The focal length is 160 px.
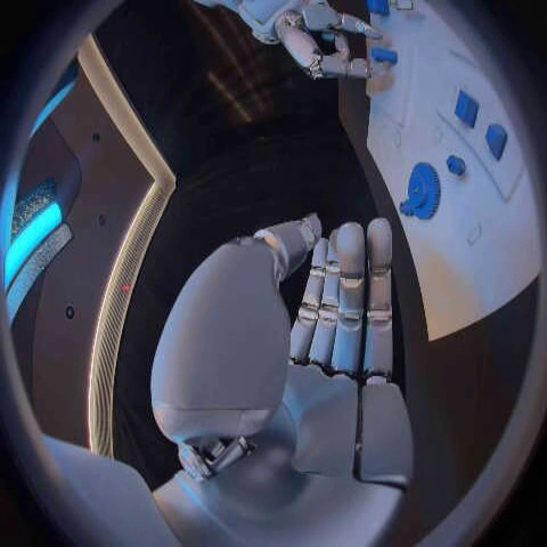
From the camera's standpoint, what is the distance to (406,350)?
0.214m

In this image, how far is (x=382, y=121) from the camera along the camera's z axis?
0.673 ft

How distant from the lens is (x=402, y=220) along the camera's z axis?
0.213 meters

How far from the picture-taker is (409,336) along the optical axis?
0.681 ft

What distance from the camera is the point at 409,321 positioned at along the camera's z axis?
212mm

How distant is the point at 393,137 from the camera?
18.2cm
